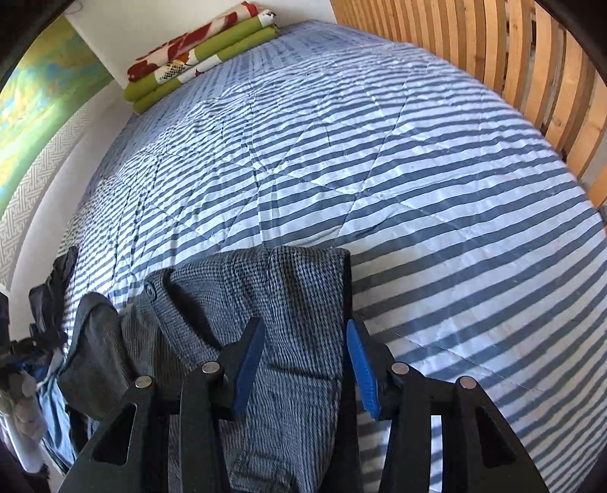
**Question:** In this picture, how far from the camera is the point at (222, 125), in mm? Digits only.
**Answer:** 347

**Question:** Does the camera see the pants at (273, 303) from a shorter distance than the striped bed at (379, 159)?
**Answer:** yep

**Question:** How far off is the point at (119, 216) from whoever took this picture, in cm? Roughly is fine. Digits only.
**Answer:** 35

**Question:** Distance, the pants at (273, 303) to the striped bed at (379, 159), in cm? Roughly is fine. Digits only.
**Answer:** 17

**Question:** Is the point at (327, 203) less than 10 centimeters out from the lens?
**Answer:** nope

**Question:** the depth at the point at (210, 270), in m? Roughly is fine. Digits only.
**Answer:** 0.16

